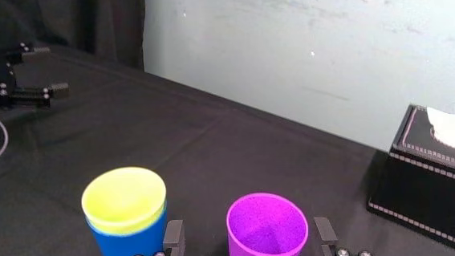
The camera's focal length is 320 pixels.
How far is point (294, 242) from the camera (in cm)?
26.4
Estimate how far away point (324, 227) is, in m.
0.167
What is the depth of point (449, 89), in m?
0.626
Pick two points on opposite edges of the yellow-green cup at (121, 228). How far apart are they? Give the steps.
Physical size ≈ 5.7 cm
Edges: (96, 241), (166, 207)
Apparent size = √((166 - 96)² + (241 - 207)²) = 78 px
